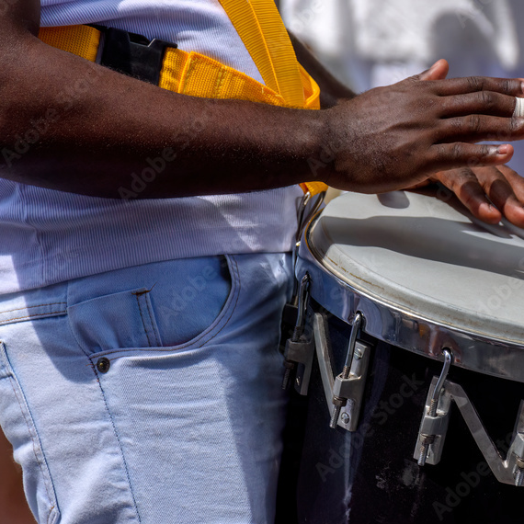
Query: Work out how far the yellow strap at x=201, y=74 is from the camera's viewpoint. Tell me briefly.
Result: About 103.5 centimeters from the camera.
